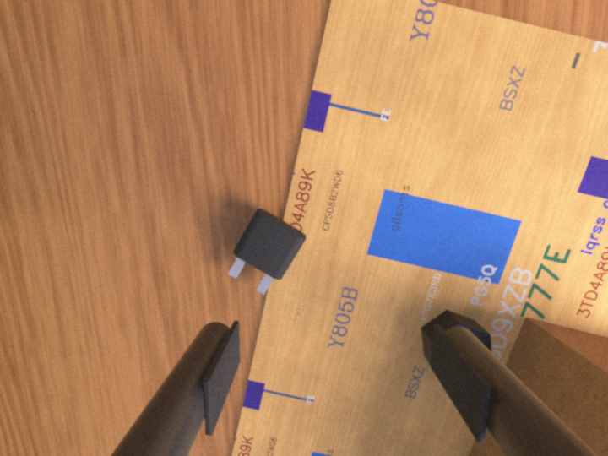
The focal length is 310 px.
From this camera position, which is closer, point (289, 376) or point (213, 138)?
point (213, 138)

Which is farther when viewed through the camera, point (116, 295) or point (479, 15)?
point (116, 295)

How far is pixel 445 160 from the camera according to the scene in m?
0.204

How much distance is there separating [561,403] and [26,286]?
14.23 inches

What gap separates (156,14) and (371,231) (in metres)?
0.194

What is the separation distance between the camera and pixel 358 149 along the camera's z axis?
0.204m

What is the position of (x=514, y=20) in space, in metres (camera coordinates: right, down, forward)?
(0.129, -0.126, 0.190)

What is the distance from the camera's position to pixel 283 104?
7.94 inches

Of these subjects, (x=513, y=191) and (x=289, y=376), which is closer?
(x=513, y=191)

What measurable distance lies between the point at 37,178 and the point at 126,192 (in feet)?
0.203

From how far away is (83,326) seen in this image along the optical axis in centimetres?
23.4

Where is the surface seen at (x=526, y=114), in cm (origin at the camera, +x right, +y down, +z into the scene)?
(14.1, -7.2, 19.7)

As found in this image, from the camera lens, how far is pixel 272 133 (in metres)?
0.205

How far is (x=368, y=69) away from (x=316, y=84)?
3.4 centimetres

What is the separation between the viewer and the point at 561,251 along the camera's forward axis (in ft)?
0.697

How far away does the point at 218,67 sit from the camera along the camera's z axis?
0.652ft

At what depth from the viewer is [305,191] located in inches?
8.25
